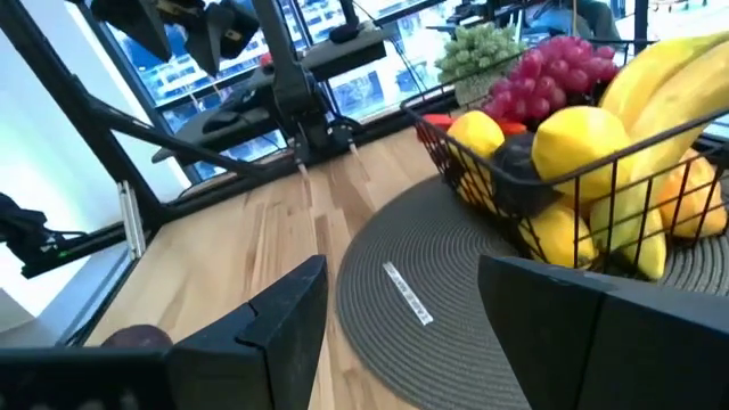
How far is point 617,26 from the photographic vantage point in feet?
9.733

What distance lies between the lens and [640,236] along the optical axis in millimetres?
251

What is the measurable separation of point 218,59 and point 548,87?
307mm

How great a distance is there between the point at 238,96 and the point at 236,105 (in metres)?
0.107

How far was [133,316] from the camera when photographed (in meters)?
0.476

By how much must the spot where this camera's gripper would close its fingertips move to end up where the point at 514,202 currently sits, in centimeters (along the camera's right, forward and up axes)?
(9.2, 16.0, 2.1)

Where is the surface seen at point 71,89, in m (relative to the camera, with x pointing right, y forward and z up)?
(-0.499, 0.605, 0.193)

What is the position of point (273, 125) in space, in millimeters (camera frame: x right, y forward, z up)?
(-290, 1083, 235)

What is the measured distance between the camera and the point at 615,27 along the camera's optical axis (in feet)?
9.534

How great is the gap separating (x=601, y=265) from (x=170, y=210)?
2.432ft

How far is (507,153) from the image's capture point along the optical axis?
0.896ft

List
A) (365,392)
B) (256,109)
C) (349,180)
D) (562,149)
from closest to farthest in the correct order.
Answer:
(562,149) → (365,392) → (349,180) → (256,109)

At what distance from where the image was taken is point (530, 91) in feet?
1.077

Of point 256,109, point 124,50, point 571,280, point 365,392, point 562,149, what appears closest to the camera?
point 571,280

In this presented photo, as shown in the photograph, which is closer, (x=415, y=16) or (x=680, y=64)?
(x=680, y=64)

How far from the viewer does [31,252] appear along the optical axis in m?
0.716

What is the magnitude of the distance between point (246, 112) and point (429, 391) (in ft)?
3.504

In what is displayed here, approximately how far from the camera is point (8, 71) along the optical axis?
2.905 meters

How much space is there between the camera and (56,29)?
107.08 inches

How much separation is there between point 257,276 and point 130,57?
3639mm

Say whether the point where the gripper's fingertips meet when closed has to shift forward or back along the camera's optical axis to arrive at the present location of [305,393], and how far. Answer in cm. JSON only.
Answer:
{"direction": "back", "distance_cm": 3.0}

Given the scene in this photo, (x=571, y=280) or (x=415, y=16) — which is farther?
(x=415, y=16)

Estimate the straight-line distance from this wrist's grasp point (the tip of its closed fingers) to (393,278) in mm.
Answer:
271

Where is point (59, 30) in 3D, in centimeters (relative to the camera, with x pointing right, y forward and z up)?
(-233.4, 273.0, 130.9)

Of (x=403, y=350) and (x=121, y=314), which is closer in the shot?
(x=403, y=350)

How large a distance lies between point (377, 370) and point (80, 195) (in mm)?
3977

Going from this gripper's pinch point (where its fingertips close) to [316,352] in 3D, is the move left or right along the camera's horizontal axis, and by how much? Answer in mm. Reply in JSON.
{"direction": "left", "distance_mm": 24}
